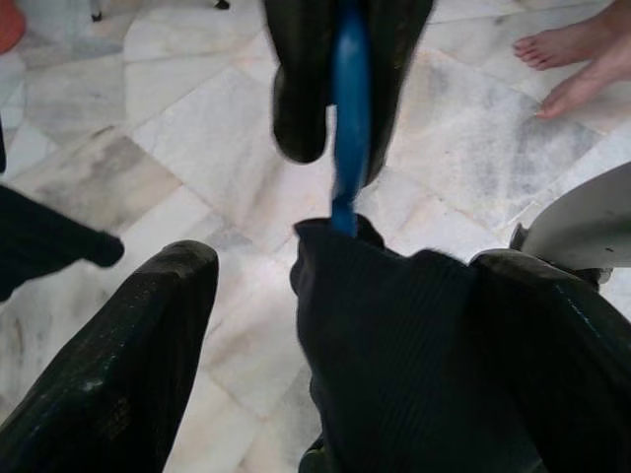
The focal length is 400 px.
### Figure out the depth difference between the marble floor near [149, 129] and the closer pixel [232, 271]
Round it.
14 cm.

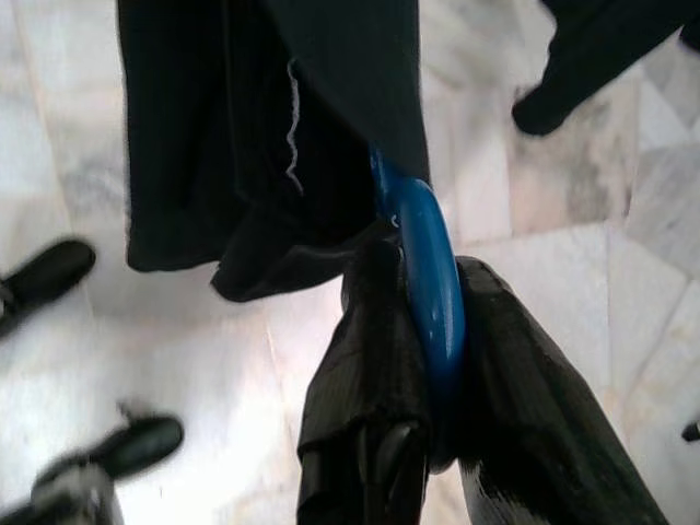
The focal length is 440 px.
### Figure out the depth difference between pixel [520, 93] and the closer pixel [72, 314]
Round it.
27 cm.

